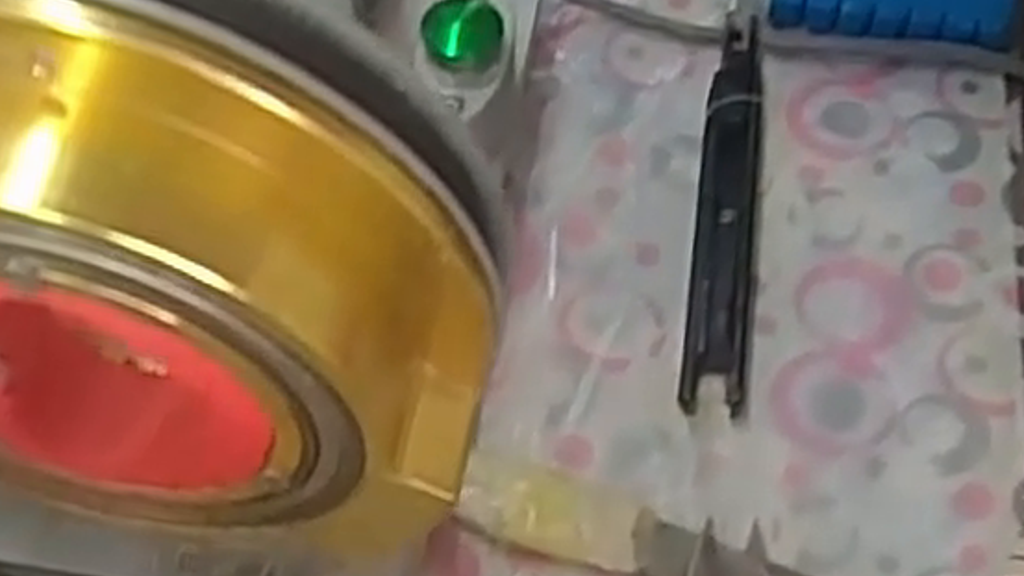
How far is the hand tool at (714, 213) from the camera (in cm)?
40.9
